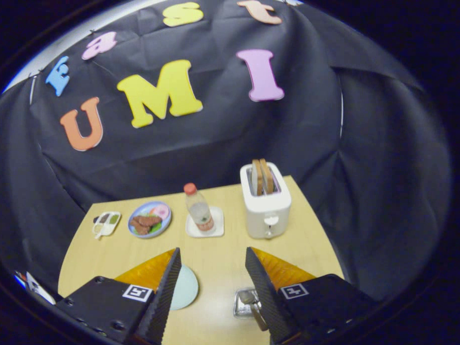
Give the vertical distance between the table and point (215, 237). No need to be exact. It's 0.00 metres up.
